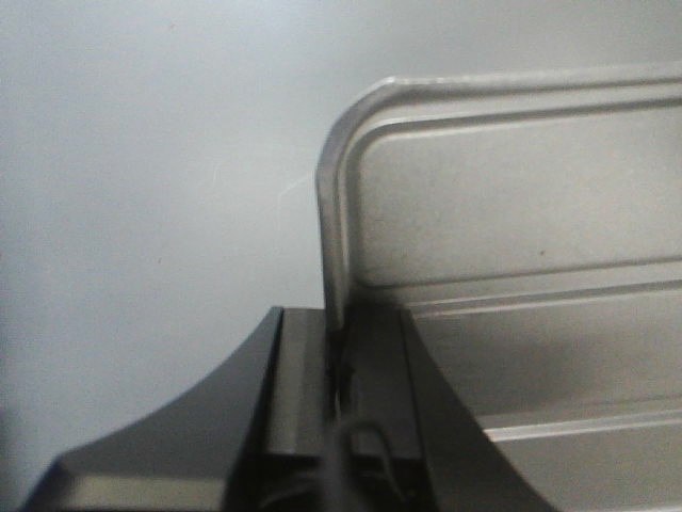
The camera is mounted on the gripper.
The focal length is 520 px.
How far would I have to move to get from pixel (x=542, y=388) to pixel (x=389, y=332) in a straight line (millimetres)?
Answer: ~60mm
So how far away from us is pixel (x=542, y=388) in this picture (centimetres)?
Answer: ~14.0cm
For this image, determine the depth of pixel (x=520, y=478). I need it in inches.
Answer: ~2.5in
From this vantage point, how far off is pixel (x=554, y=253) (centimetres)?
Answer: ~12.7cm
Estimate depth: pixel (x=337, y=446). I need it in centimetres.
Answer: ~6.9cm
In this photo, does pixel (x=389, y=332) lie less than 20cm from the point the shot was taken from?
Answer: yes
